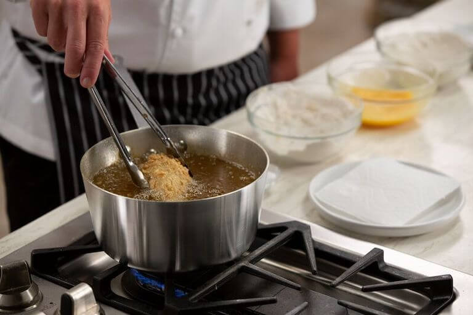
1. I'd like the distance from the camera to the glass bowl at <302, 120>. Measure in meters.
about 1.600 meters
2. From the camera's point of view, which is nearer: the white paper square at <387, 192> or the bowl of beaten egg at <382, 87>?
the white paper square
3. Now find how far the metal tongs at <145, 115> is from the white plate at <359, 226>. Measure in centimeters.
about 32.6 centimeters
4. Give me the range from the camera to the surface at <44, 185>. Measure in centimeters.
about 190.2 centimeters
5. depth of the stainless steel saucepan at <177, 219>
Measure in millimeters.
about 1148 millimeters
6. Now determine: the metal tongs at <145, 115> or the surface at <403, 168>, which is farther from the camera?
the surface at <403, 168>
